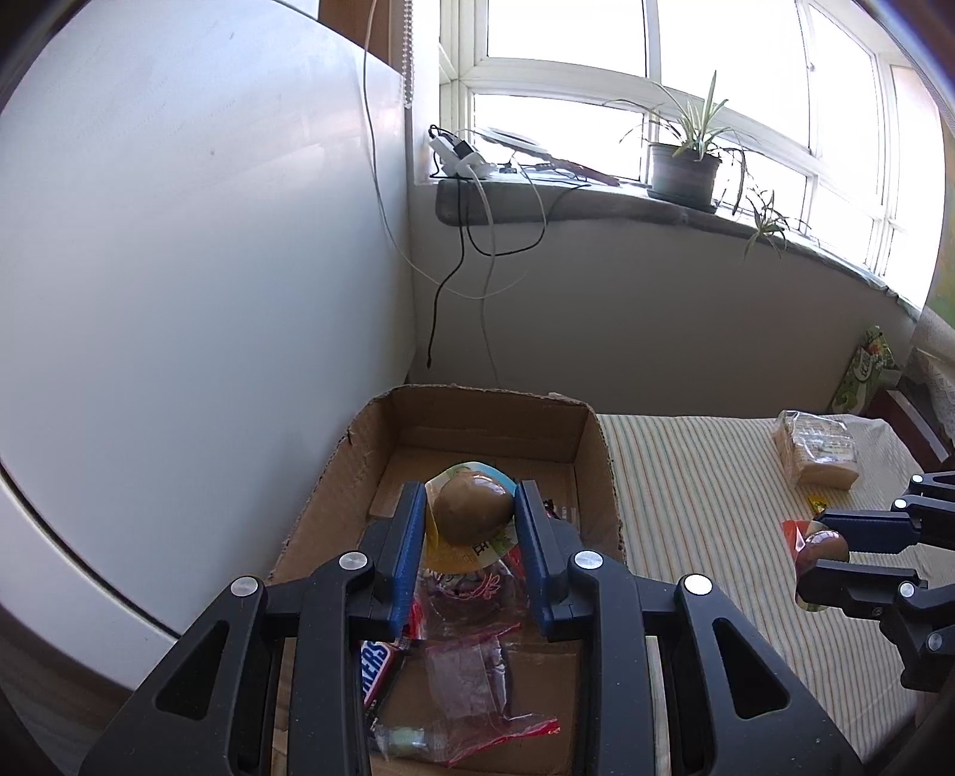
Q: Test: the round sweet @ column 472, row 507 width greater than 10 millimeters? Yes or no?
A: yes
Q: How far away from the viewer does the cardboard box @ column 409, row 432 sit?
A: Along the camera's viewing axis, the cardboard box @ column 409, row 432 is 307 millimeters out.
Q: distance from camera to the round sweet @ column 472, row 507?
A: The distance between the camera and the round sweet @ column 472, row 507 comes out to 114 millimeters.
